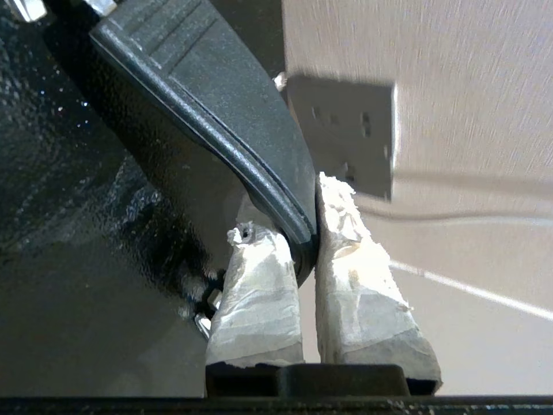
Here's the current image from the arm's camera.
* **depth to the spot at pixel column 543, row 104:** 0.243 m
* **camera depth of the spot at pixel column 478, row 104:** 0.265 m
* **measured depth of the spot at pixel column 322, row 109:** 0.332 m
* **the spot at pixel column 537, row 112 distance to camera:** 0.250 m
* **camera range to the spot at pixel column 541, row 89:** 0.235 m
